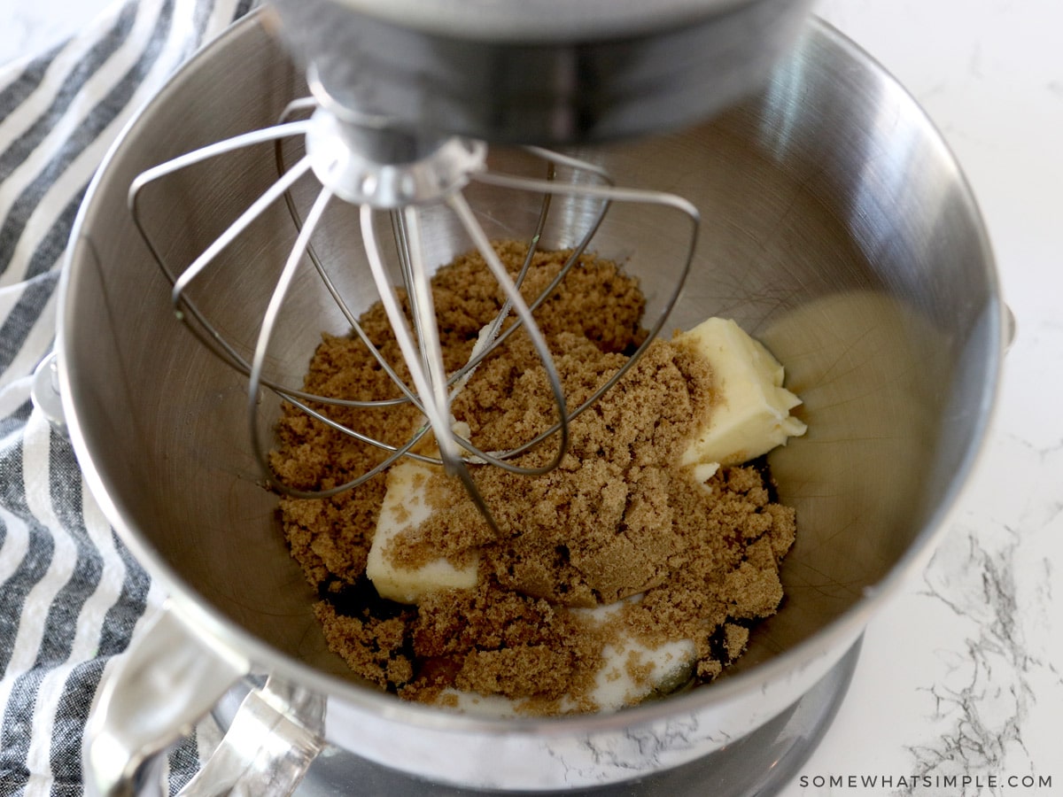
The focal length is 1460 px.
the brown sugar @ 535,519 range from camera = 14.3 in
lens-to-pale yellow butter @ 738,398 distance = 14.7 in
camera proximity the spot at pixel 308,422 vs the spot at pixel 937,78 = The spot at pixel 308,422
estimated 3D distance, the brown sugar @ 535,519 to the pale yellow butter @ 738,398 = 2.4 in
3D distance between the spot at pixel 937,78 and the spot at pixel 308,422 = 8.9 in
direct distance the spot at pixel 772,338–the spot at pixel 840,531 = 2.5 in
